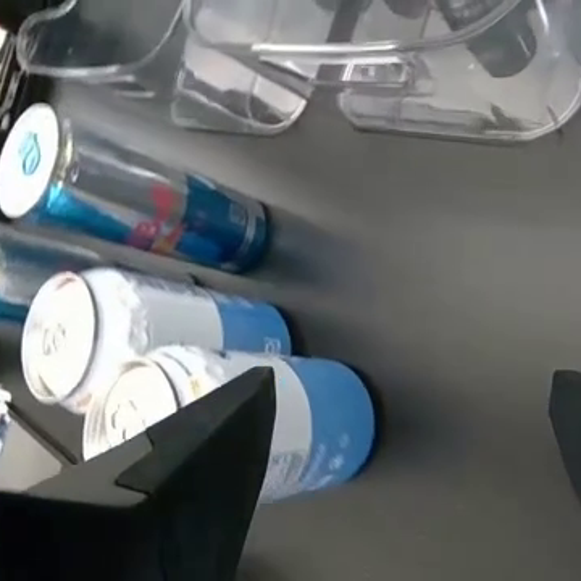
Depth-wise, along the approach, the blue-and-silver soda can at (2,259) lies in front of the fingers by 5.9in.
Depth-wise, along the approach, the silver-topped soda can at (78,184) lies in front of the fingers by 5.5in.
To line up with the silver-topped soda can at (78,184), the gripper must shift left.
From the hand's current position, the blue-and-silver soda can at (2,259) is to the left.
